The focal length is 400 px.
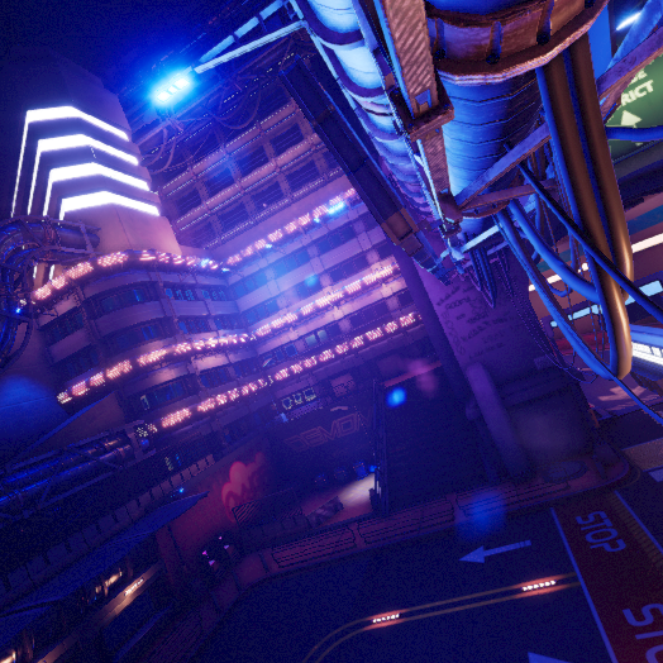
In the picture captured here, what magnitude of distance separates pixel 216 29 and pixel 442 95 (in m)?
50.2

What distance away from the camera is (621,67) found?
317 cm

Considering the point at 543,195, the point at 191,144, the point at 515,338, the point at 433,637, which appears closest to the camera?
the point at 543,195

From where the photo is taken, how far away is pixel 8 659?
52.3ft

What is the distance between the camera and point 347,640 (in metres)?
14.8

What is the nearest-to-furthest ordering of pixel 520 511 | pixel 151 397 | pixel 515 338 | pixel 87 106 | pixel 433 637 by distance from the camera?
1. pixel 433 637
2. pixel 520 511
3. pixel 515 338
4. pixel 151 397
5. pixel 87 106

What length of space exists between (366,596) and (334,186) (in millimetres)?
32592

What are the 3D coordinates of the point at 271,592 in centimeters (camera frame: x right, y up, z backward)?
(-301, -1324, -2070)

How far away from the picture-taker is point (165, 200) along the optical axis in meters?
51.6

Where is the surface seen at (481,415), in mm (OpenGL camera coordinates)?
(8036, -4491, -21320)

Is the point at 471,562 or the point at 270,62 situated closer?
the point at 471,562

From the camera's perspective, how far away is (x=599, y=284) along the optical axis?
3.81m

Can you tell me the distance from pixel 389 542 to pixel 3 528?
54.8 feet

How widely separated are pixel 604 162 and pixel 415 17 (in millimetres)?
2341

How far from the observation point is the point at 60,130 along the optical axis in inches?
1269

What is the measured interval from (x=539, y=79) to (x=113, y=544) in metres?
22.3

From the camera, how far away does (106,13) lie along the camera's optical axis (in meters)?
62.7

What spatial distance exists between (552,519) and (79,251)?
32373mm

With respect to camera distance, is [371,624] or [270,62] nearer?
[371,624]

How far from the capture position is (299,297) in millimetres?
39216

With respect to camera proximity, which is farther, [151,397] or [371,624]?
[151,397]

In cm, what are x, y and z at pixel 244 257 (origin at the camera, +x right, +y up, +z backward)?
(-844, 728, -4015)

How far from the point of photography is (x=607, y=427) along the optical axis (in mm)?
22161
